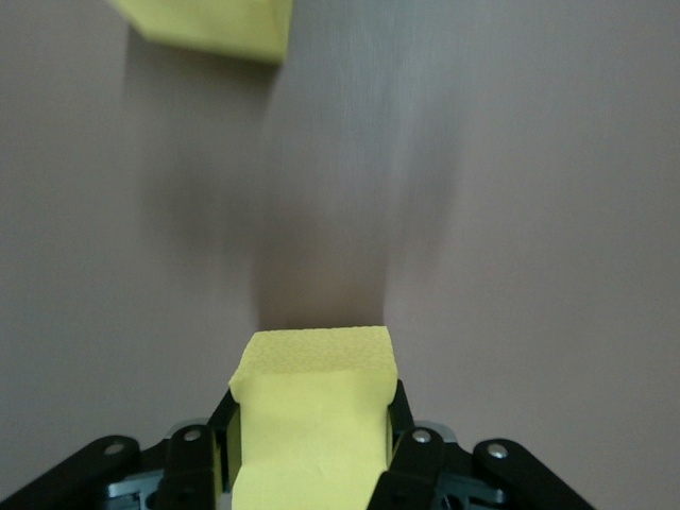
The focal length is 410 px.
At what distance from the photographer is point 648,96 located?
0.192 metres

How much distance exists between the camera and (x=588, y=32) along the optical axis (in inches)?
7.35

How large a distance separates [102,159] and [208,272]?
7.0 cm

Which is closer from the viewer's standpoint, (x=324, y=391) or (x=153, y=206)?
(x=324, y=391)

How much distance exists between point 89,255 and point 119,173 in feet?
0.136

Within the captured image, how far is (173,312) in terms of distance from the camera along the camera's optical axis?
198 mm

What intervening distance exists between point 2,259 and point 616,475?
1.081 ft

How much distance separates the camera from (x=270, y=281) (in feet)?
0.648

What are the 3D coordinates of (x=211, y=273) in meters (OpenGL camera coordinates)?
(-0.063, -0.007, -0.196)

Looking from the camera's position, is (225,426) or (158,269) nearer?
(225,426)

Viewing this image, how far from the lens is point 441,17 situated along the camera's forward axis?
183mm

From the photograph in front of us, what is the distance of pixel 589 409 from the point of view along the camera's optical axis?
0.214 metres

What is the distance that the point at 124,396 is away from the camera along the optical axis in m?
0.203

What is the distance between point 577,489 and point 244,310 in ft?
0.662

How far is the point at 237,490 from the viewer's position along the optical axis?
130 millimetres

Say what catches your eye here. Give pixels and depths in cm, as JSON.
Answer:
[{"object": "tabletop", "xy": [532, 213], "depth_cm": 19.8}]

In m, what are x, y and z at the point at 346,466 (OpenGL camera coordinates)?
(0.001, -0.066, -0.129)

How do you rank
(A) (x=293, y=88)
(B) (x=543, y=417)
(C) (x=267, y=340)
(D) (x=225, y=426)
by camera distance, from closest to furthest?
(D) (x=225, y=426) → (C) (x=267, y=340) → (A) (x=293, y=88) → (B) (x=543, y=417)
